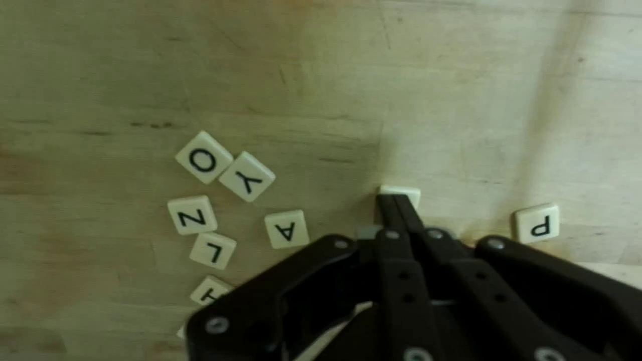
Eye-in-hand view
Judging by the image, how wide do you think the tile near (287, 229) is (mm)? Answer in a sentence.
The width across the tile near (287, 229) works out to 20 millimeters.
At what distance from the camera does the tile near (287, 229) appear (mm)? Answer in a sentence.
Looking through the camera, the tile near (287, 229) is about 179 millimeters away.
